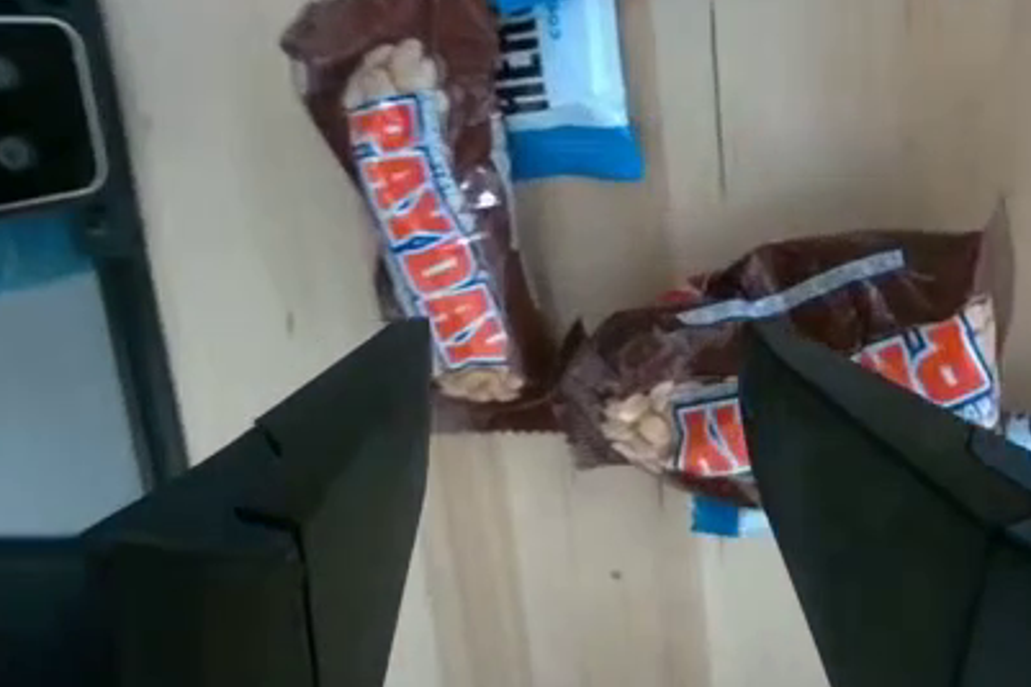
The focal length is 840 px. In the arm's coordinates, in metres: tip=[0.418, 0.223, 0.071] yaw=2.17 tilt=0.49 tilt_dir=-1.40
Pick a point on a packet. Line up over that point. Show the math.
Packet: pixel (392, 47)
Going straight down, the gripper lands at: (708, 284)
Offset right in the picture ≈ -0.056 m
Offset up in the picture ≈ 0.043 m
Picture right, in the arm's axes = (cos(yaw), sin(yaw)) = (cos(2.17), sin(2.17)) = (-0.564, 0.826)
Picture up, in the arm's axes = (-sin(yaw), cos(yaw)) = (-0.826, -0.564)
Move = offset right × picture right + offset up × picture up = -0.056 × (-0.564, 0.826) + 0.043 × (-0.826, -0.564) = (-0.004, -0.071) m
Goal = tip + move = (0.418, 0.223) + (-0.004, -0.071) = (0.414, 0.152) m
Length of the move = √((-0.004)² + (-0.071)²) = 0.071 m
Lined up already (within 0.02 m)? 0.071 ≥ 0.02, so no
